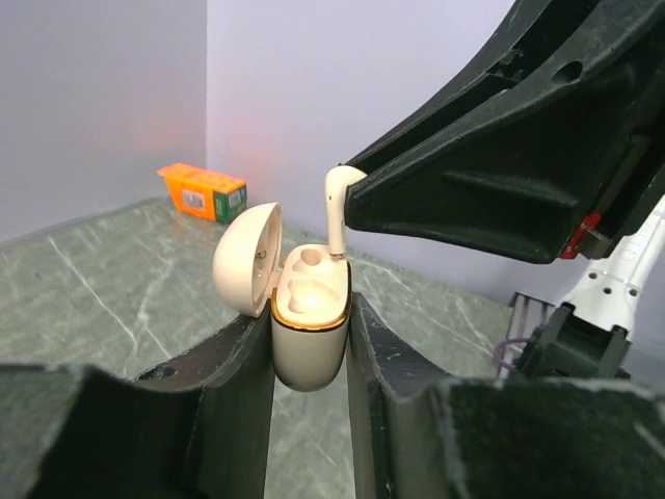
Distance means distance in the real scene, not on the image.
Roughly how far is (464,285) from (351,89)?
1.337 feet

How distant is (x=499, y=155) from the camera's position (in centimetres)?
13.2

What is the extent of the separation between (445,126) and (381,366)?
100mm

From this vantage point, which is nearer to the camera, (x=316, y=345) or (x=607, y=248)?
(x=316, y=345)

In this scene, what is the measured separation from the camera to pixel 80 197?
2.372 ft

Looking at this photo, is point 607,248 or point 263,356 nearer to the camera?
point 263,356

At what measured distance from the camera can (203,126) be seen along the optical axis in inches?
35.19

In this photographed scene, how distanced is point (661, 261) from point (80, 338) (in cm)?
79.7

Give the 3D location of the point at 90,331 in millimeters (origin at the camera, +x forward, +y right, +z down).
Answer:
(493, -294, 97)

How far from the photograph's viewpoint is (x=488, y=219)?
146 millimetres

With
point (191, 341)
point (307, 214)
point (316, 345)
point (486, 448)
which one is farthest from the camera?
point (307, 214)

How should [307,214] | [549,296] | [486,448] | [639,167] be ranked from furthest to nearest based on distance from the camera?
[307,214] → [549,296] → [639,167] → [486,448]

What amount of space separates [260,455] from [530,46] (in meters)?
0.158

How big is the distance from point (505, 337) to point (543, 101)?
1.795 feet

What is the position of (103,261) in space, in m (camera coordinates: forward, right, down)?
(0.625, -0.352, 0.014)

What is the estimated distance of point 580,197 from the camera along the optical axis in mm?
134

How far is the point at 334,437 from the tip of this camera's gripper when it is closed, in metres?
0.315

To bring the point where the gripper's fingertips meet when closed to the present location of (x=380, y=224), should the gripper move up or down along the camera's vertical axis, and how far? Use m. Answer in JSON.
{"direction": "up", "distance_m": 0.027}

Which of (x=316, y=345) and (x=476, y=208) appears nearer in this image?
(x=316, y=345)

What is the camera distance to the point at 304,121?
777 millimetres

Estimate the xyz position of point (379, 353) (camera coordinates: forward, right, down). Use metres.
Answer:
(0.089, 0.011, 0.022)

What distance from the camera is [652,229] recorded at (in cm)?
39.7

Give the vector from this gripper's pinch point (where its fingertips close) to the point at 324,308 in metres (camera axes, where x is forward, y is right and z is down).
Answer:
(-0.036, 0.004, -0.002)

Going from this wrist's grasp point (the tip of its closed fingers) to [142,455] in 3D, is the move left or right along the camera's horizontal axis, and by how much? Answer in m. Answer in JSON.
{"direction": "left", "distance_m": 0.017}

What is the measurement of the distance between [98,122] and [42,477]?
2.635 feet

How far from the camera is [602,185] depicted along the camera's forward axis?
0.133 meters

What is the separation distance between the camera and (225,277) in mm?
104
